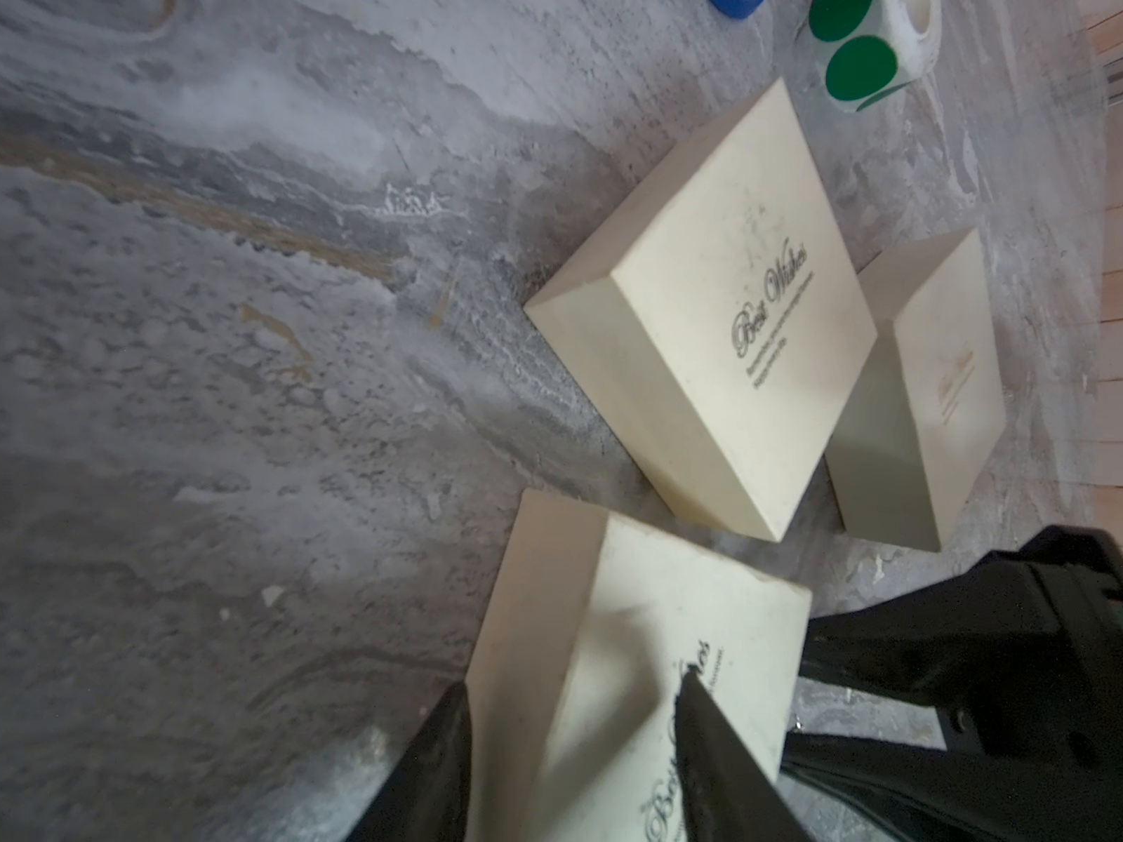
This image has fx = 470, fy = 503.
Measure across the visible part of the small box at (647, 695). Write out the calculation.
Physical size: about 7.7 cm
Edge pixels: (472, 659), (785, 724)
Size in pixels = sqrt((785 - 472)^2 + (724 - 659)^2) = 320 px
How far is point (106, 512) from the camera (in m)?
0.077
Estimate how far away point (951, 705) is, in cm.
13.3
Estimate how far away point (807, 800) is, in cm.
19.6
